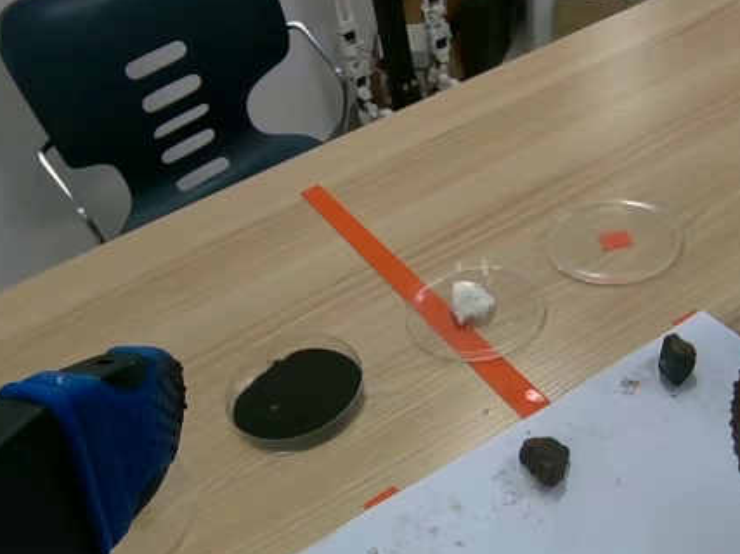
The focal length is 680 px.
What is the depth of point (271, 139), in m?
1.394
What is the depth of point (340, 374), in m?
0.434
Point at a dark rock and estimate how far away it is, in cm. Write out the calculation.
Location: (543, 454)
Edges: (545, 438), (545, 485)
Span in pixels = 485 − 438 = 47 px
Physical span ≈ 2.4 cm
Distance = focal length × physical span / span in pixels = 680 × 2.4 / 47 = 34.7 cm
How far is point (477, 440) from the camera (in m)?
0.383
